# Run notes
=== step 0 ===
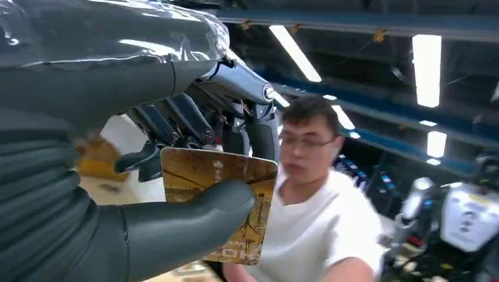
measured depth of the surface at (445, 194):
1.5m
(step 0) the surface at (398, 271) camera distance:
1.7m
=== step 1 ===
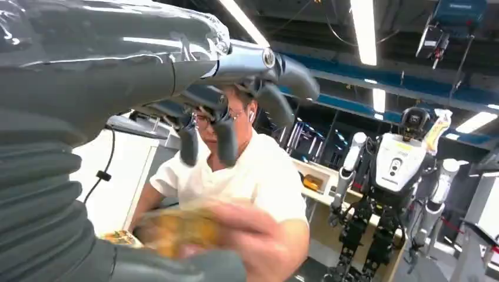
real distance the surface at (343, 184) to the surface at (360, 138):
0.3m
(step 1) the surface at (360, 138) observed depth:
1.8m
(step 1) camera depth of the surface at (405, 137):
1.6m
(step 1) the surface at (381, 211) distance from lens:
1.8m
